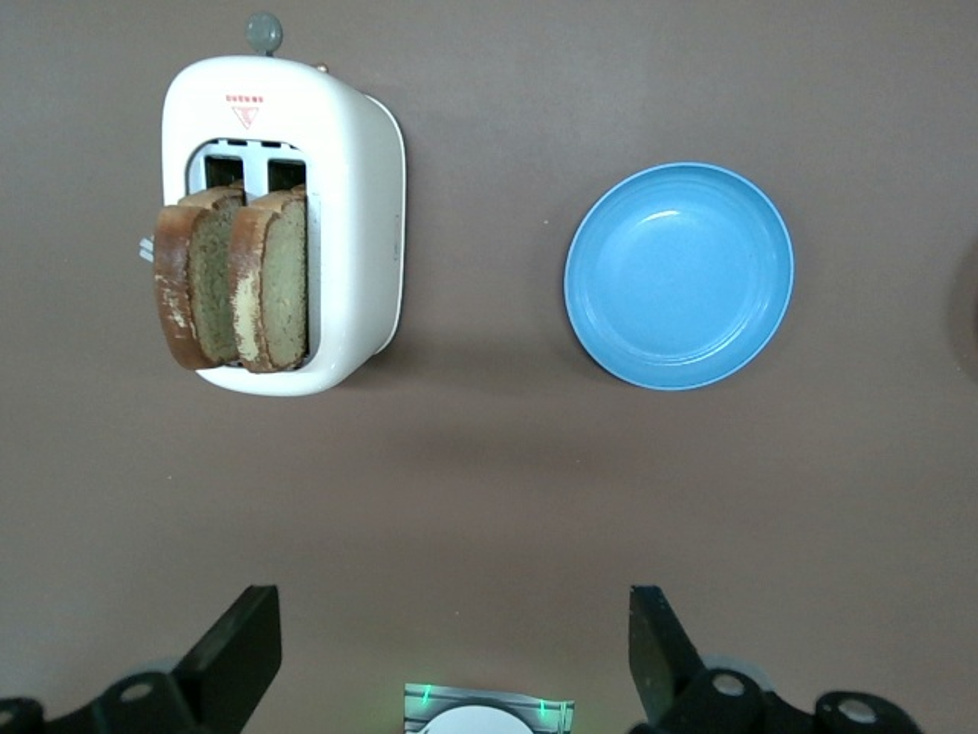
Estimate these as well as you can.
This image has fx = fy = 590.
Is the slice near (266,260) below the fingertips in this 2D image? no
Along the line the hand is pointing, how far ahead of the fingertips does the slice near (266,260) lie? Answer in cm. 17.8 cm
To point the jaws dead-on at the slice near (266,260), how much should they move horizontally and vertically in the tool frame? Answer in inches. 4.7 in to the left / 4.4 in up
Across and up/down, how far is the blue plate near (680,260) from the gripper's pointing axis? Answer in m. 0.177 m to the right / 0.131 m up
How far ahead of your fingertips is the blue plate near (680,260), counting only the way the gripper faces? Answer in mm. 379 mm
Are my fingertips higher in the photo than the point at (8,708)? yes
